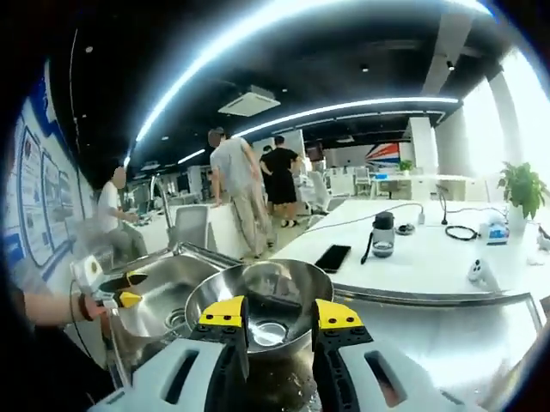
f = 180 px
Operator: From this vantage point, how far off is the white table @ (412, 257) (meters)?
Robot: I'd say 0.442 m.
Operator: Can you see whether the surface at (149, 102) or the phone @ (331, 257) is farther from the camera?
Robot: Looks like the surface at (149, 102).
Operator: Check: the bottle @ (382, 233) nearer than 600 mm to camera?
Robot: Yes
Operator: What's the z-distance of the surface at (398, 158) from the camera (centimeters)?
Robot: Its depth is about 400.3 cm.
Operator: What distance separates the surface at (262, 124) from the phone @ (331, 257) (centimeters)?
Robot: They're about 423.3 cm apart.
